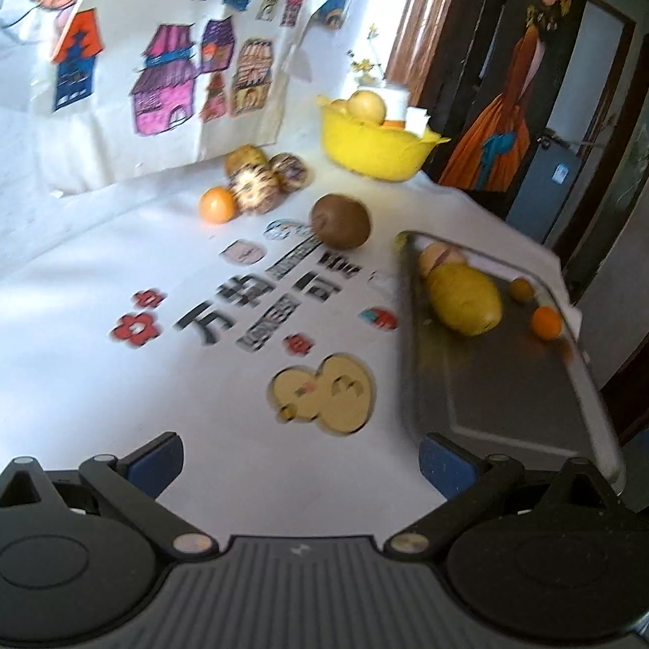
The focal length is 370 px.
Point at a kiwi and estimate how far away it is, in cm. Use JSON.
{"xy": [340, 221], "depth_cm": 31.4}
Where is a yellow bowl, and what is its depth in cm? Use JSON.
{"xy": [373, 145], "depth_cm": 46.6}
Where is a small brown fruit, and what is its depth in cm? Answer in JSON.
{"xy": [522, 290], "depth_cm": 34.6}
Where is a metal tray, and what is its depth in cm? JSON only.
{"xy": [497, 400], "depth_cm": 24.6}
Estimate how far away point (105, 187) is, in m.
0.251
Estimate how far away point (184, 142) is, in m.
0.321
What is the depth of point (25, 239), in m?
0.226
